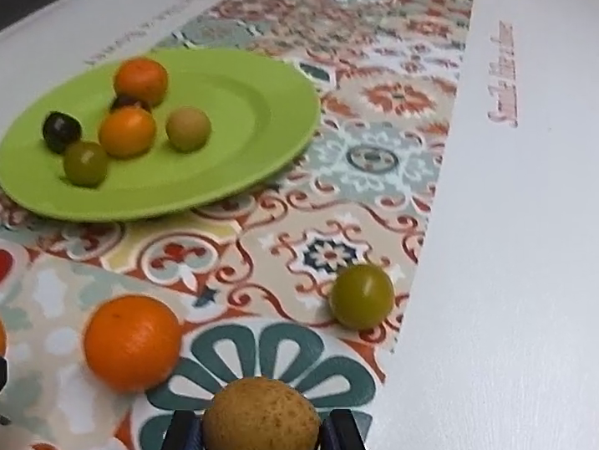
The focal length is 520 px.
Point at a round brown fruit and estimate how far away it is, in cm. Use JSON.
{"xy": [261, 432], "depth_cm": 10.9}
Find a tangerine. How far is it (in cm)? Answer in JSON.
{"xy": [130, 338], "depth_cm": 18.7}
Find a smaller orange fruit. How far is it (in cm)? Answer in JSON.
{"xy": [126, 134], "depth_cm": 29.9}
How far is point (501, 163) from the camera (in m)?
0.303
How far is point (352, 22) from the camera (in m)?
0.483
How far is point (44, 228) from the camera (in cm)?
28.1
